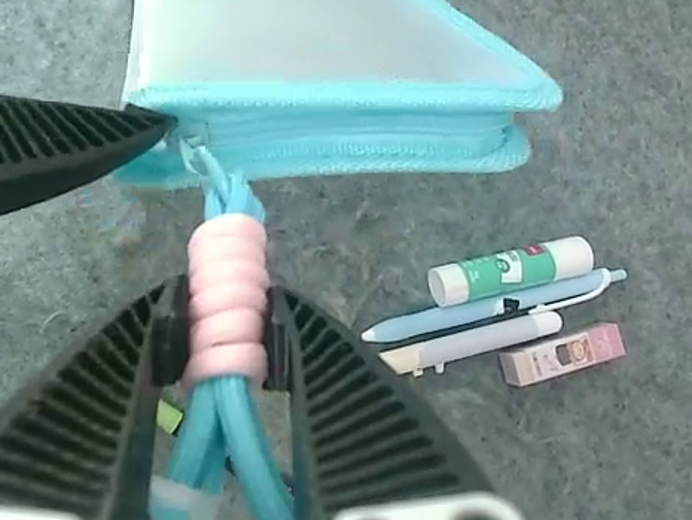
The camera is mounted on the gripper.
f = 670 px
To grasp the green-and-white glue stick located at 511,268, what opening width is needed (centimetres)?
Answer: 1.8 centimetres
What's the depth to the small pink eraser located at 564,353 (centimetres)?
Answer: 33.2 centimetres
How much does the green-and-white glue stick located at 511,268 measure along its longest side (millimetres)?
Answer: 86 millimetres
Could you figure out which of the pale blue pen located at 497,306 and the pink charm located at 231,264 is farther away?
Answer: the pale blue pen
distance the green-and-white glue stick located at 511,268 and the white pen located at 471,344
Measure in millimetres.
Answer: 43 millimetres
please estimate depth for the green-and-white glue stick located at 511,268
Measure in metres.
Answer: 0.335 metres
